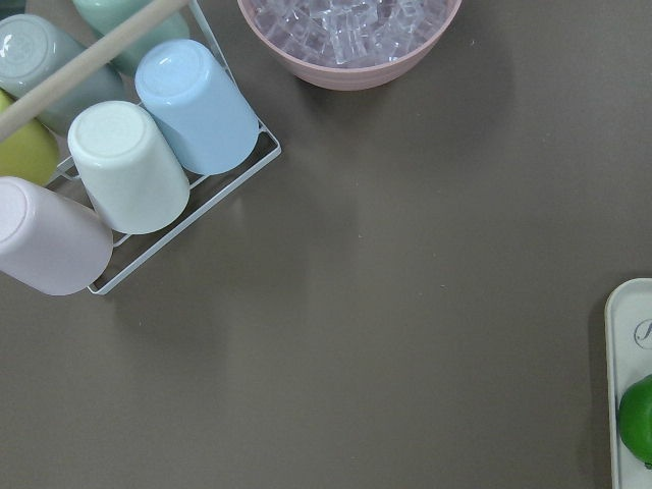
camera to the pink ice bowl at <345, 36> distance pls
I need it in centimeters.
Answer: about 41.6 centimeters
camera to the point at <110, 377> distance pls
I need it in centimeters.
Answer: about 43.9 centimeters
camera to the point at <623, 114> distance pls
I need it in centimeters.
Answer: about 46.6 centimeters
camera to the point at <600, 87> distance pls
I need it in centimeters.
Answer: about 47.2 centimeters
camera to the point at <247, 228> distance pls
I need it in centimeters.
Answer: about 46.0 centimeters
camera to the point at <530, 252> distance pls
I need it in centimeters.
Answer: about 44.4 centimeters
